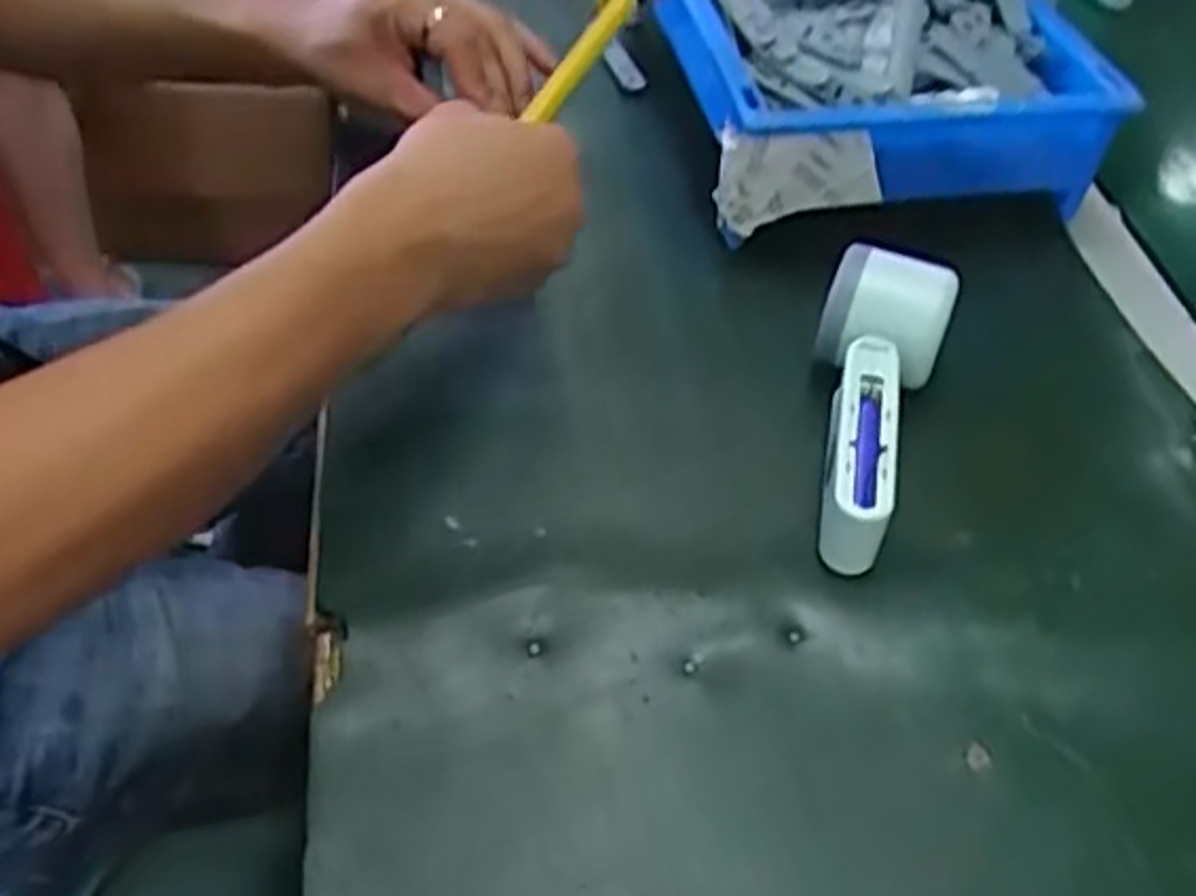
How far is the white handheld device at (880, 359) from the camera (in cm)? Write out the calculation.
Endpoints: (911, 255), (820, 561)
Real span ≈ 14.0 cm
Apparent span = √((911 - 820)² + (561 - 255)²) = 319 px
Focal length ≈ 1180 px
Distance = focal length · real span / apparent span = 1180 · 14.0 / 319 = 51.8 cm
